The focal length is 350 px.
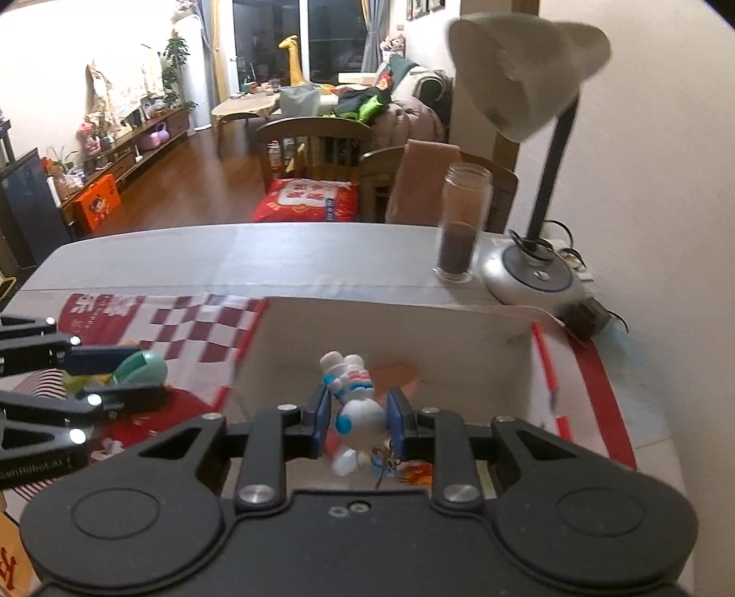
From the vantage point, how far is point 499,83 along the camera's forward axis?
29.0cm

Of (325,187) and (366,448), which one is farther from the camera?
(325,187)

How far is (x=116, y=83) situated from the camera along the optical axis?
2.26m

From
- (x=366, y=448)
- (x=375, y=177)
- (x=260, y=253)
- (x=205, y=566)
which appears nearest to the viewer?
(x=205, y=566)

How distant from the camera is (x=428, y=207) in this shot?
95.1 centimetres

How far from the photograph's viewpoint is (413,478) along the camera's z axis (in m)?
0.28

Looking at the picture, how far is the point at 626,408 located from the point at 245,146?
3692 mm

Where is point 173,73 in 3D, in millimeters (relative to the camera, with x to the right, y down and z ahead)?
(-2375, -2839, 3119)

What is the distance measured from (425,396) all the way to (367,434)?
26.1 cm

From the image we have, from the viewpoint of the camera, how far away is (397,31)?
3427 millimetres

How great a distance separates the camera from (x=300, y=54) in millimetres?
3703

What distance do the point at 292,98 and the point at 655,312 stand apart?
241.3 centimetres

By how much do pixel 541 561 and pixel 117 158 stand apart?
11.985 ft

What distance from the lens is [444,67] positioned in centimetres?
177.2

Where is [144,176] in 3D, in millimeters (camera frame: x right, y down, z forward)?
(-2270, -1289, 2849)

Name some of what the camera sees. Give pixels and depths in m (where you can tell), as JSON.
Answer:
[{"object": "desk lamp", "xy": [534, 271], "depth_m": 0.492}, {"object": "glass jar", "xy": [462, 229]}, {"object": "sharpener", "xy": [140, 366]}, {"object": "patterned red-and-white cloth", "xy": [182, 322], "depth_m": 0.438}, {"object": "keyring", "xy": [354, 396]}, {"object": "box", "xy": [395, 331], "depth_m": 0.343}]

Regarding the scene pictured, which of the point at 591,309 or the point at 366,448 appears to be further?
the point at 591,309

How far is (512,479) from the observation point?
62 millimetres
